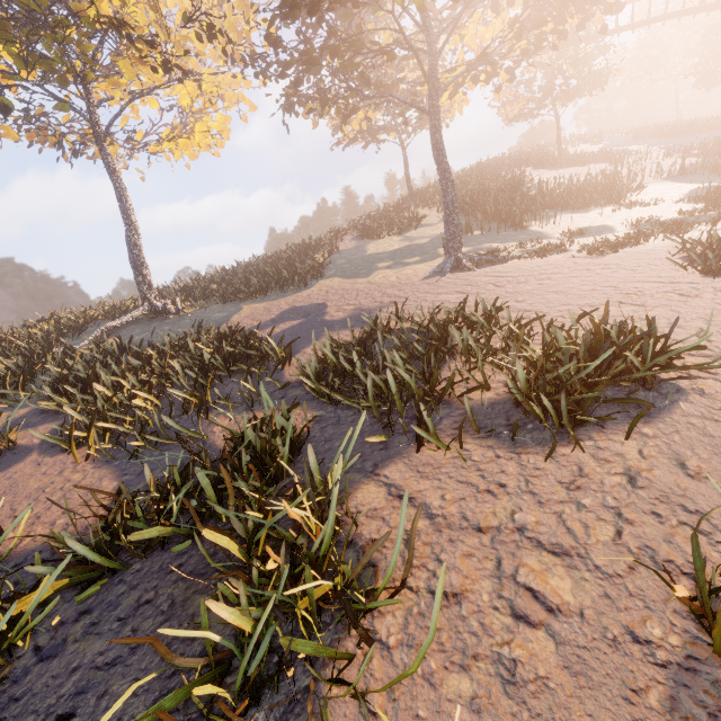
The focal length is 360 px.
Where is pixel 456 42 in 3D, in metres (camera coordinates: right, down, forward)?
(5.10, -16.84, 19.08)

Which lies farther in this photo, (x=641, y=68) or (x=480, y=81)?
(x=641, y=68)

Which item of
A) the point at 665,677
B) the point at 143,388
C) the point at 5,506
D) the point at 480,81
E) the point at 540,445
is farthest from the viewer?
the point at 480,81

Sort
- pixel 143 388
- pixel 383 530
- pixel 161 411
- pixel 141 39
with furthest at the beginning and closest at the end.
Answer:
pixel 141 39, pixel 143 388, pixel 161 411, pixel 383 530

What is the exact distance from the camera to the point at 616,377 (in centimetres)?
534

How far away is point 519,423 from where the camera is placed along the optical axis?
5312 millimetres

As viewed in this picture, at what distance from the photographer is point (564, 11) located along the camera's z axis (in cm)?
1423

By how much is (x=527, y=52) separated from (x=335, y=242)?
13.9 meters

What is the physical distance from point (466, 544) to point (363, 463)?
1852 millimetres

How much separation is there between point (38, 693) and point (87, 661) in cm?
36

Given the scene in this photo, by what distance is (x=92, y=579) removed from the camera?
13.4ft

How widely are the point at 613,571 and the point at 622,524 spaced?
589mm

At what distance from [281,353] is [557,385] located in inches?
279

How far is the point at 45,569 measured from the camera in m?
3.81

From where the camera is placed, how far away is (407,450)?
17.2 feet

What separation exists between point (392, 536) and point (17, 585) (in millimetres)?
4557

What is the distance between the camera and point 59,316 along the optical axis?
1962 cm

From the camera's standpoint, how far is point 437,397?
6.48 meters

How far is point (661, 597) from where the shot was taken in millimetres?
3098

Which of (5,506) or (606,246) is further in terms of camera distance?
(606,246)

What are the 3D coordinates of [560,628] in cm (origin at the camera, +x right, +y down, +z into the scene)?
(165, 221, 298)

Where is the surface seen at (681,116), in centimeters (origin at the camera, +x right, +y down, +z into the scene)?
(4423, -3366, 4975)

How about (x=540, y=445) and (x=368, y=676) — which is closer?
(x=368, y=676)
